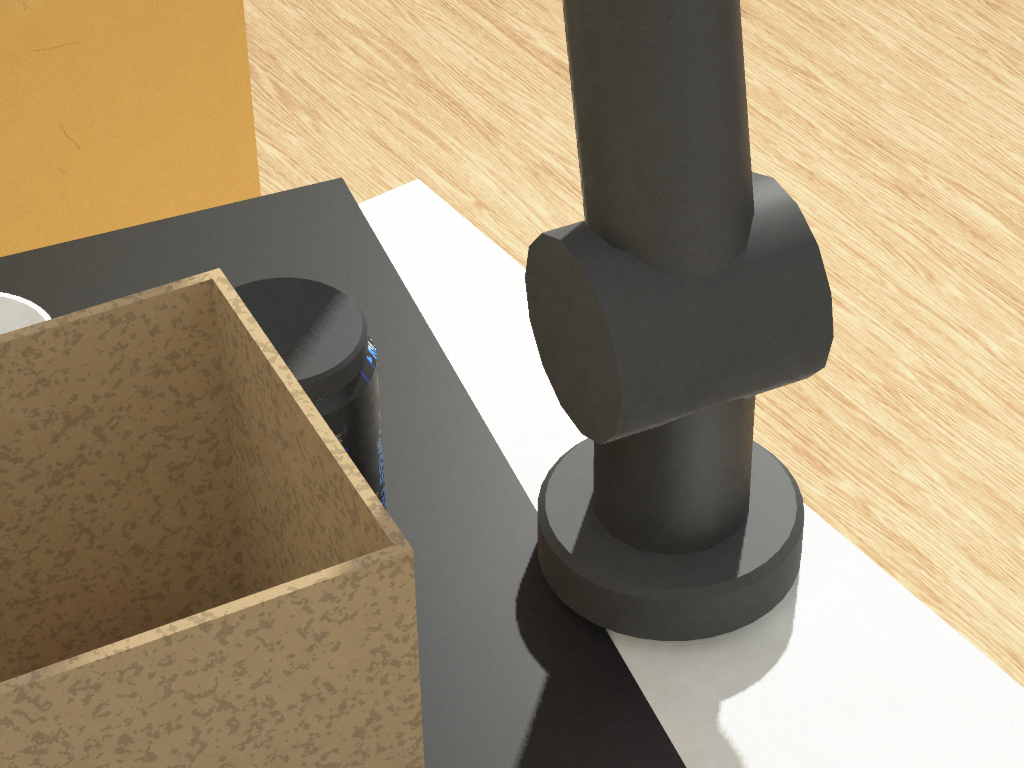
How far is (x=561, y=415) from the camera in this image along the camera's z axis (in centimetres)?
143.3

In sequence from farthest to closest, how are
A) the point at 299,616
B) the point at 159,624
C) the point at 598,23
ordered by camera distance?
the point at 159,624 > the point at 598,23 > the point at 299,616

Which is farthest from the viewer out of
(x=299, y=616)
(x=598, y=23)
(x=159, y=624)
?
(x=159, y=624)

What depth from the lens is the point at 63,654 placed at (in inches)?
49.57

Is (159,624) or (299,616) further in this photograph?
(159,624)

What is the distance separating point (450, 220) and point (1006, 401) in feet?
4.159

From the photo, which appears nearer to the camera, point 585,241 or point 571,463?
point 585,241

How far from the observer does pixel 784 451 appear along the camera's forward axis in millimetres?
2658

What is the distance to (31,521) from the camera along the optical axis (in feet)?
3.943

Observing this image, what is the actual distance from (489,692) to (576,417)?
0.456 ft

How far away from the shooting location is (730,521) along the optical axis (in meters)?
1.300

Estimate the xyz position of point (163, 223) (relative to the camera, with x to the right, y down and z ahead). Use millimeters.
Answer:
(-203, -93, 1568)

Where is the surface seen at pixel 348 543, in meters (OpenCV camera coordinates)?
(-0.067, 0.065, 1.097)

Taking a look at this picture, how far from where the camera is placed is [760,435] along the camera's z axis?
2.677m

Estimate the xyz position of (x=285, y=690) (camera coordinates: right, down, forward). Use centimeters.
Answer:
(-8.8, 11.9, 105.0)

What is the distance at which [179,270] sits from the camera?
153.3 cm

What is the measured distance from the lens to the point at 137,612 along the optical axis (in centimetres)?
126.5

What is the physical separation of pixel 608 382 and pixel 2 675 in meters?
0.314

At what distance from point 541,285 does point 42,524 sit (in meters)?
0.252

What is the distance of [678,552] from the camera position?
1.297 metres

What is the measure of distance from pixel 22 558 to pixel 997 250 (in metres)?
1.860

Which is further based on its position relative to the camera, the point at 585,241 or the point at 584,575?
the point at 584,575

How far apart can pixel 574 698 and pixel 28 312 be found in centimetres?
33.0
